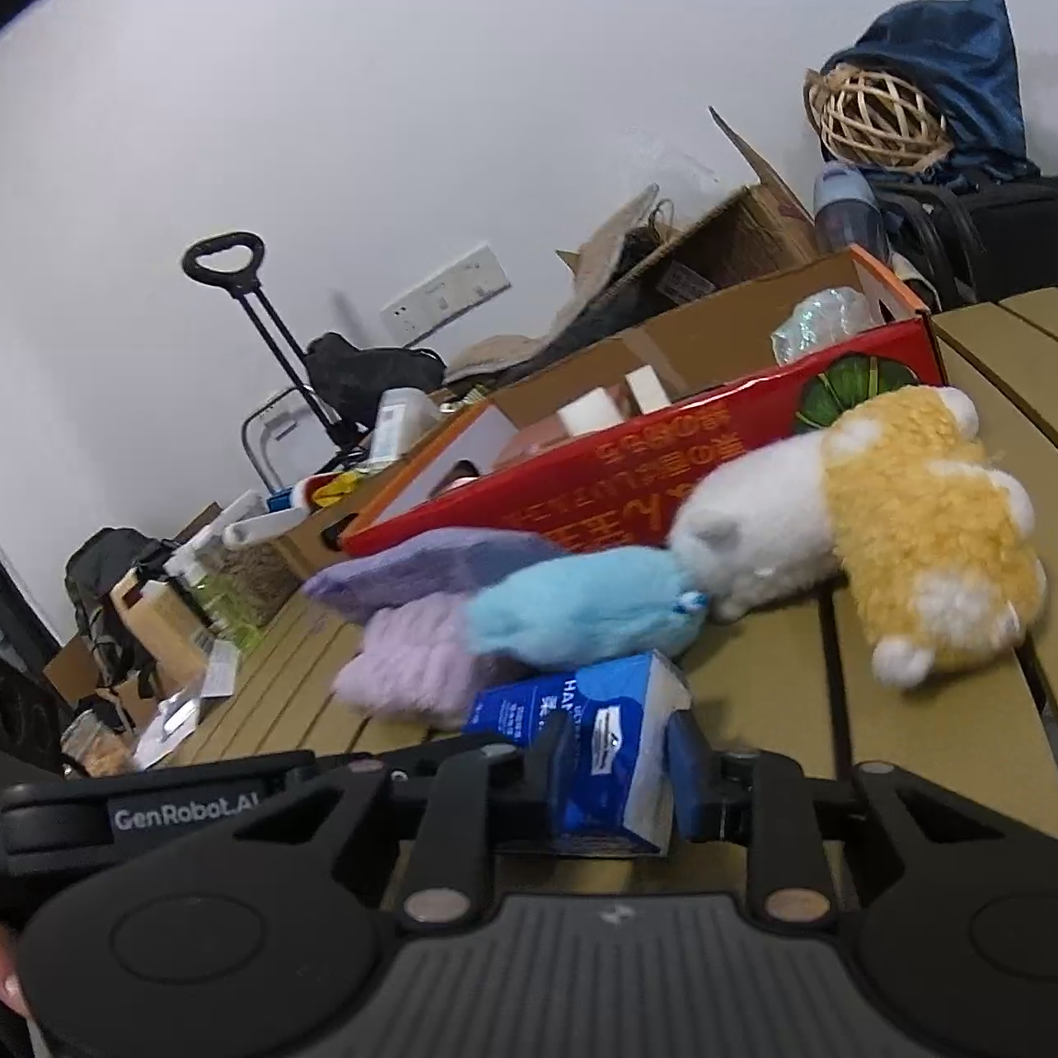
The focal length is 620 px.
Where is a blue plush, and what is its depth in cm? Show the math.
Pixel: (616, 602)
Edge pixels: (467, 622), (704, 595)
Span in pixels = √((704 − 467)² + (622 − 595)²) = 239 px
True span ≈ 8.4 cm
Depth = focal length × true span ÷ span in pixels = 620 × 8.4 ÷ 239 = 21.8 cm
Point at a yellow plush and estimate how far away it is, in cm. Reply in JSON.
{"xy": [932, 527], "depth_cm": 14.1}
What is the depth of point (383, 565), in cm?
26.2
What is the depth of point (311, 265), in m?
0.976
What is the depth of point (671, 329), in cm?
43.5
